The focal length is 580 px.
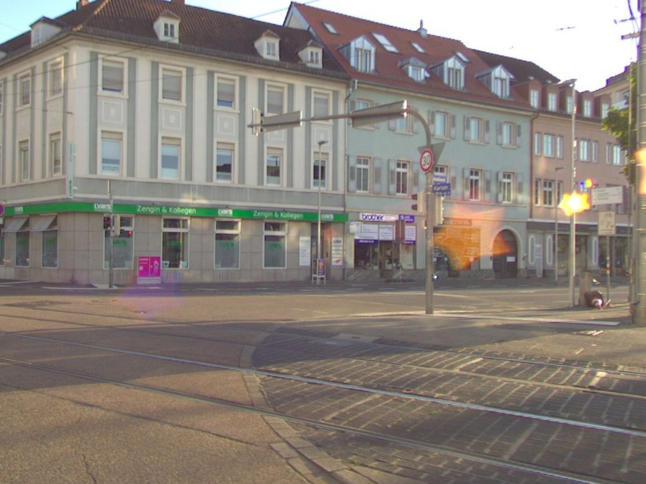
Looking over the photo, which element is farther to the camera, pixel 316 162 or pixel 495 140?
pixel 495 140

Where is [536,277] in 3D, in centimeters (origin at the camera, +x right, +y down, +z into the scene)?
(1420, 236, 4171)

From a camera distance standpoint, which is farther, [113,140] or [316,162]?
[316,162]

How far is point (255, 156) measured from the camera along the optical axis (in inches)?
1190

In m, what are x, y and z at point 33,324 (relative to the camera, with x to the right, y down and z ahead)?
(-5.60, 1.57, 10.57)

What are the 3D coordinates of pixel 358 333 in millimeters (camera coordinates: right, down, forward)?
(598, 1592, 10483)

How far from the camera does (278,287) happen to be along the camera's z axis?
1095 inches

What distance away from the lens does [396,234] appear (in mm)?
35385

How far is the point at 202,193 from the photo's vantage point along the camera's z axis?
28.5 metres

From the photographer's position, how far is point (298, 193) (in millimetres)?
31595

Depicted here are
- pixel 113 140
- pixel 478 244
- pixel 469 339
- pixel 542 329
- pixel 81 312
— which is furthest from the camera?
pixel 478 244

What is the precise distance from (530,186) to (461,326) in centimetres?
3236

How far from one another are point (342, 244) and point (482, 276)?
36.0 feet

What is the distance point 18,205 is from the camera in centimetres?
2751

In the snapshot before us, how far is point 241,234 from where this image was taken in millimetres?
29657

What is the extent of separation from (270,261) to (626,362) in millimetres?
23181

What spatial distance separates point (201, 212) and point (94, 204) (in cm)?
526

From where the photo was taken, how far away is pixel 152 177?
2713 cm

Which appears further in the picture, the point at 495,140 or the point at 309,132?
the point at 495,140

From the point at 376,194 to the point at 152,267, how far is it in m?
14.2

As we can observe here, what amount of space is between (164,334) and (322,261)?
20003 mm

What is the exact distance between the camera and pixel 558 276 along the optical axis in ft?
131

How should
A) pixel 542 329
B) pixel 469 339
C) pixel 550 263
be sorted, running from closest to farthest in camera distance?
pixel 469 339
pixel 542 329
pixel 550 263
